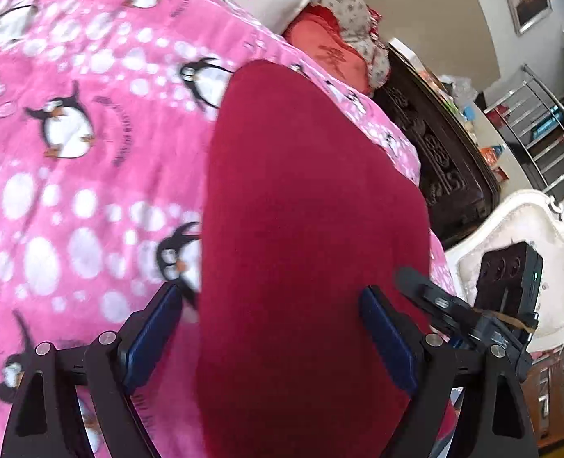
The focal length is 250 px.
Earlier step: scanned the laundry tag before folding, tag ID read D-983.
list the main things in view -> dark red cloth, pink penguin sheet, gripper, carved dark wood furniture, white padded chair, metal rack
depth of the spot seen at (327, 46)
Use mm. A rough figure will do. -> About 685mm.
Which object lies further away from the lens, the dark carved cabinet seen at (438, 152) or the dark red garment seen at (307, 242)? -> The dark carved cabinet.
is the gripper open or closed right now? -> open
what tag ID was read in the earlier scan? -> D-983
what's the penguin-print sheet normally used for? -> covering a bed
